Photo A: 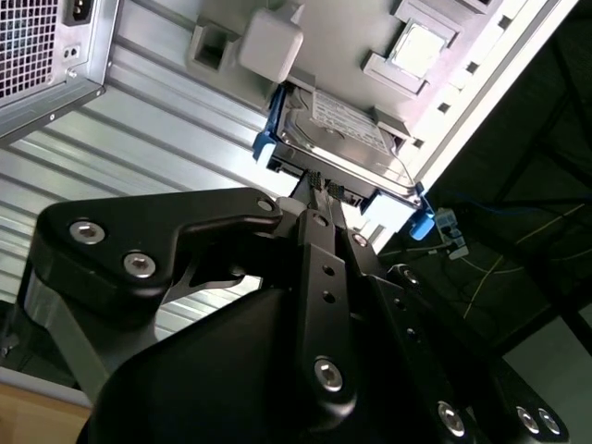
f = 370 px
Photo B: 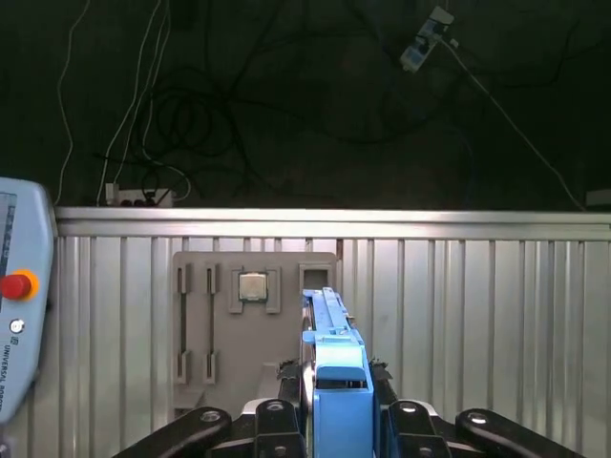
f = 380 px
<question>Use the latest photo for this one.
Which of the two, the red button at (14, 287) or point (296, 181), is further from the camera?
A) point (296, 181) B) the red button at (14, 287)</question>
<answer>A</answer>
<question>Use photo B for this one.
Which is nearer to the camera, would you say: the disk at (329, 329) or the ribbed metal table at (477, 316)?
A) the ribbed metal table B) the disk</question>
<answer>B</answer>
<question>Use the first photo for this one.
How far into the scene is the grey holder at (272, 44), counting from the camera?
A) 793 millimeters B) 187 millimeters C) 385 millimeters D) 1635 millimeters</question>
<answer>B</answer>
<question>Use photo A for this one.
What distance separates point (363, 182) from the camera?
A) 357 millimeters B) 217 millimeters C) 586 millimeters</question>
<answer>B</answer>
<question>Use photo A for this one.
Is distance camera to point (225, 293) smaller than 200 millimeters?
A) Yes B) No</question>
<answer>B</answer>
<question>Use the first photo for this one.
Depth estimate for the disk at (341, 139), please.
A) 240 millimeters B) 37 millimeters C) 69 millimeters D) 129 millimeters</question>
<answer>A</answer>
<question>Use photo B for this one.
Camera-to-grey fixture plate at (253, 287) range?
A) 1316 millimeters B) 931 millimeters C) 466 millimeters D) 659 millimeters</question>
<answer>C</answer>
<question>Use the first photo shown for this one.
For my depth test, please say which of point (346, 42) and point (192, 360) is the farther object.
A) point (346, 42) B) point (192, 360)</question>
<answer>A</answer>
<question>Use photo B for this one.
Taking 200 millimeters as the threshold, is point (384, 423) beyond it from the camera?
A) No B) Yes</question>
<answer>A</answer>
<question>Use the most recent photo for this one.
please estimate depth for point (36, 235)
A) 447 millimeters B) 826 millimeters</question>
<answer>A</answer>
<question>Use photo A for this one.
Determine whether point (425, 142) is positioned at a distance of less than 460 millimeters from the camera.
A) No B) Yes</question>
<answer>B</answer>
